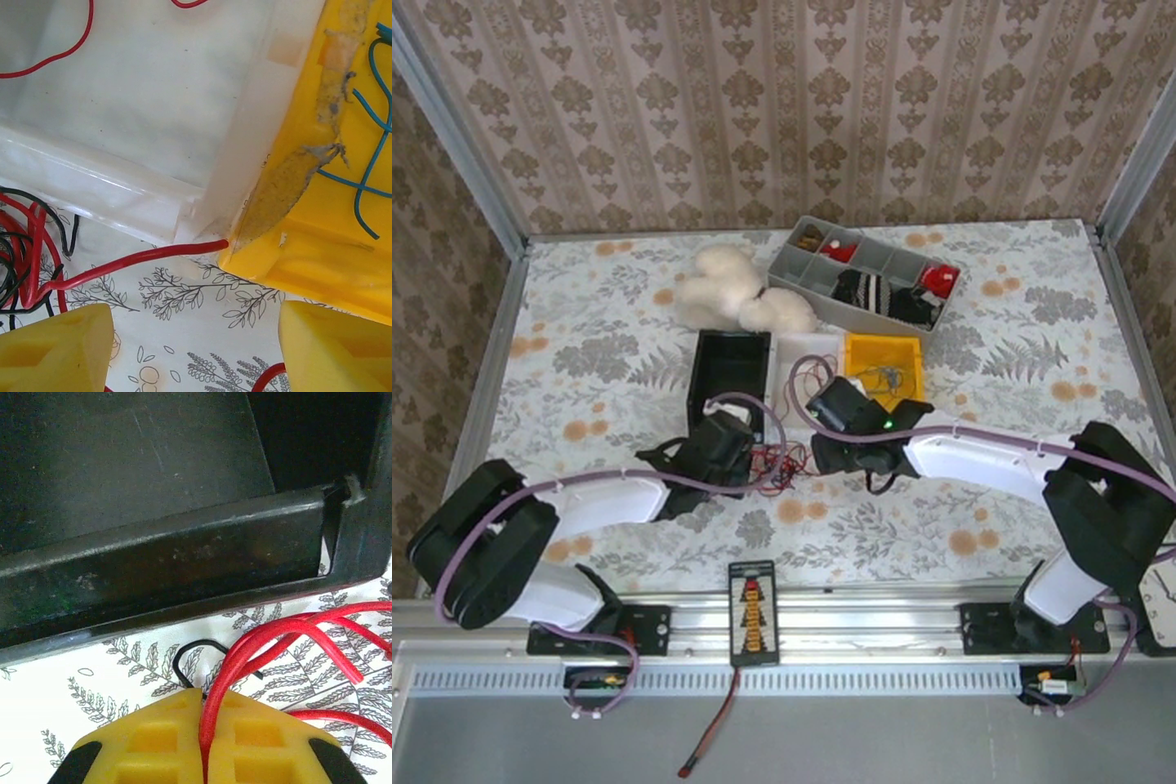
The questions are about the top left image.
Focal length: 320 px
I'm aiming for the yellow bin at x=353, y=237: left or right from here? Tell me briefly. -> Compared with the jaws, the yellow bin at x=353, y=237 is off to the right.
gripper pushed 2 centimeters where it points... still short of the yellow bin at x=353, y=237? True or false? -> True.
